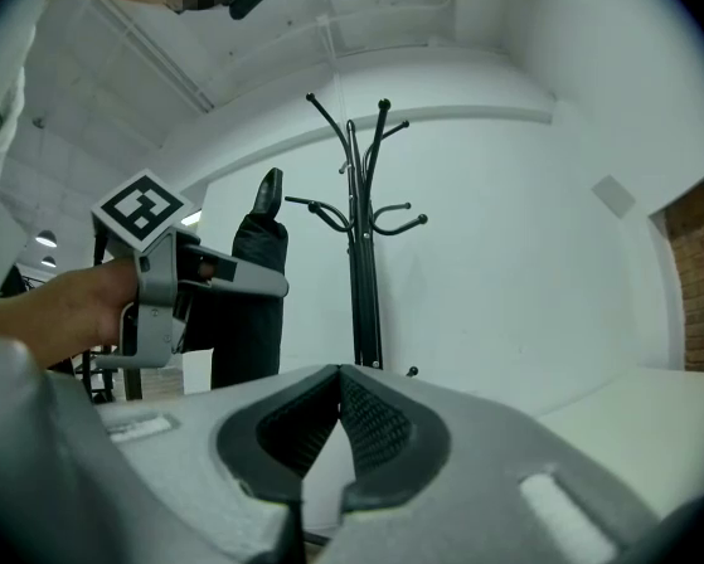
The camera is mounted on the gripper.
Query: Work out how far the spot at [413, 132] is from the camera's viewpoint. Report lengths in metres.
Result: 0.825 m.
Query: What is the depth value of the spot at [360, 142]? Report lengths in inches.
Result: I'd estimate 34.9 in.
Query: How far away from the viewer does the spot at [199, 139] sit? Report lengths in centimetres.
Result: Roughly 138.4 cm.
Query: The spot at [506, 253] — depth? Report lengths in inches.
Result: Estimated at 24.4 in.
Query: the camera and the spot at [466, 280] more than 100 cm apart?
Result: No.
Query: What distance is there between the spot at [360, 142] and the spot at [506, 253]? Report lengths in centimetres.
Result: It comes to 89.1 cm.
